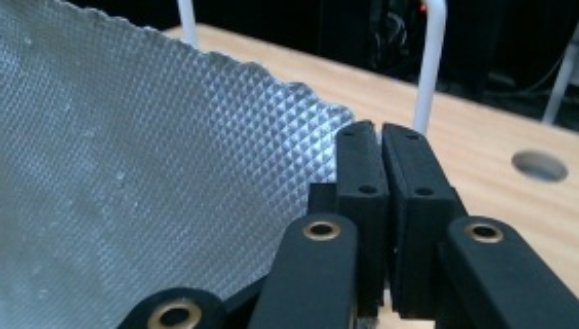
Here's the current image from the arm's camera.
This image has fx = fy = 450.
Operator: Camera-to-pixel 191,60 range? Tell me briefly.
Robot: The camera's distance to pixel 191,60 comes out to 5.9 inches.
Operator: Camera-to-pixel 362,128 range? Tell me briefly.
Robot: The camera's distance to pixel 362,128 comes out to 4.2 inches.
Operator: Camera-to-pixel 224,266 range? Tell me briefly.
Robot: The camera's distance to pixel 224,266 comes out to 6.6 inches.
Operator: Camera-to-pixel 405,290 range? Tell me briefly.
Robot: The camera's distance to pixel 405,290 comes out to 3.2 inches.
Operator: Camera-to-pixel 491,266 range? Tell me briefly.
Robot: The camera's distance to pixel 491,266 comes out to 2.4 inches.
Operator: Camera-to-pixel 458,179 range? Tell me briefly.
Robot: The camera's distance to pixel 458,179 comes out to 14.8 inches.
